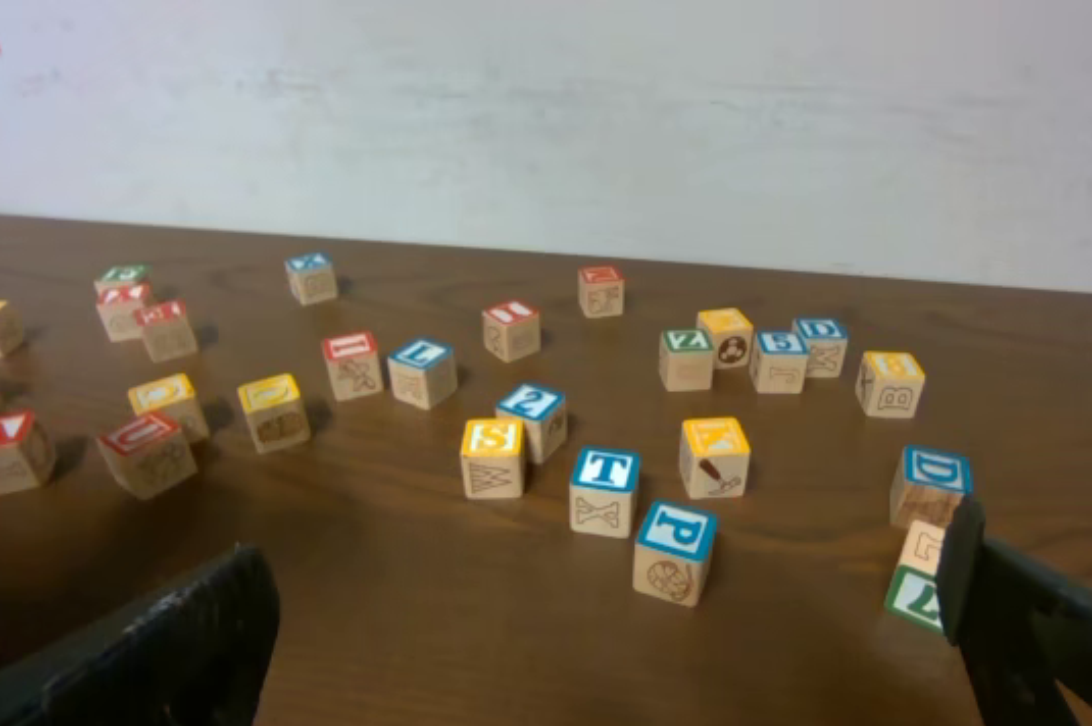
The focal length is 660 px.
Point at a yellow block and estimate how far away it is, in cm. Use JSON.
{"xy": [494, 435], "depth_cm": 34.6}
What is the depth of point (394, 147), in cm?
60.0
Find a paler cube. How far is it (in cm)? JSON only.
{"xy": [603, 482], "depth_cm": 31.4}
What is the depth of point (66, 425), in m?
0.395
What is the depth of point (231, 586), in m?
0.079
